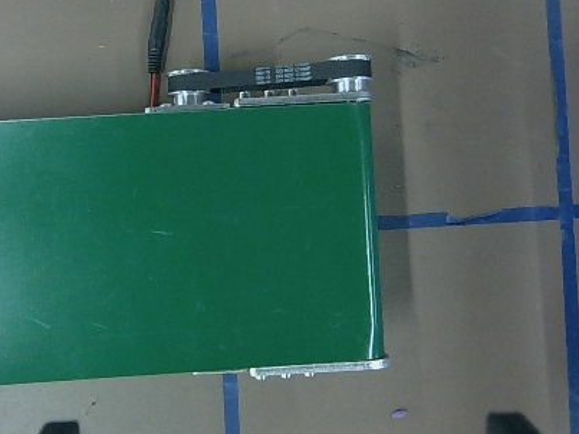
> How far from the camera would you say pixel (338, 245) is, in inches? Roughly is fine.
Looks like 15 inches.
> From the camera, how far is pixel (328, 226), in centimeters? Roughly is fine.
Looks like 39 centimeters.
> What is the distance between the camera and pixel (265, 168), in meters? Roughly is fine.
0.38 meters or so.
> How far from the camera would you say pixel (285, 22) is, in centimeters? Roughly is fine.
45 centimeters, roughly.
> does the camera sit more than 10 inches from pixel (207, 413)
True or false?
True.
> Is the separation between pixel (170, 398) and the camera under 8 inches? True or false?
False.
